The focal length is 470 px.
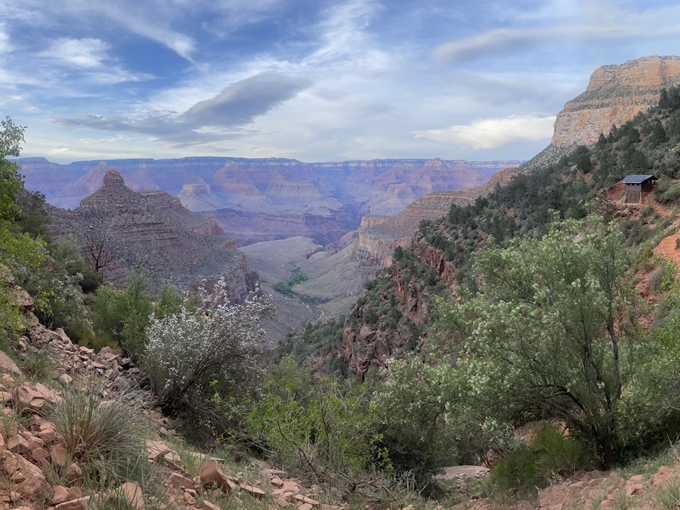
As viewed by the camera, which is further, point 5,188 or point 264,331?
point 264,331

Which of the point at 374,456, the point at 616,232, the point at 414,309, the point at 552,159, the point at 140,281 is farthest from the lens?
the point at 552,159

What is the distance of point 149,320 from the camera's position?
54.1ft

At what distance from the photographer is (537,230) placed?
30862 millimetres

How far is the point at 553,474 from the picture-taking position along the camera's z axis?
8595 mm

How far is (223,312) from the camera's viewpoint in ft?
41.6

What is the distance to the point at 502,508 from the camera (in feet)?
28.2

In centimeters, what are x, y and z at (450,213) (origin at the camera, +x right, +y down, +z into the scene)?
(1167, -438, 4830)

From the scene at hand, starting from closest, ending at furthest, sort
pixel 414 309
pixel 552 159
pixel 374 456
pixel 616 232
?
pixel 616 232
pixel 374 456
pixel 414 309
pixel 552 159

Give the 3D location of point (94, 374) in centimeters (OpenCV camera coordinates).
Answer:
(-389, 193, 811)

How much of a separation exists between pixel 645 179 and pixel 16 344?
30.2 meters

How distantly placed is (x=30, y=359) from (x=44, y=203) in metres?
47.9

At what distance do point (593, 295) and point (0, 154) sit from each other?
11.1 meters

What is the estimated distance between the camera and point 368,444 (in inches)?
385

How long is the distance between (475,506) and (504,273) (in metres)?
4.73

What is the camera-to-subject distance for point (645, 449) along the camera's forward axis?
8244 mm

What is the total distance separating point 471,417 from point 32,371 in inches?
300

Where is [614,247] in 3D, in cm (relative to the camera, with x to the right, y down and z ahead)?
(522, -15, 838)

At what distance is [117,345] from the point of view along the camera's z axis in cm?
1709

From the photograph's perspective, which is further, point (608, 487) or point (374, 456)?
point (374, 456)

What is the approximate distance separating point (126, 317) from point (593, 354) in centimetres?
1600

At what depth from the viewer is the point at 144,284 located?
22.6m

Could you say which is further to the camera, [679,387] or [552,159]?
[552,159]
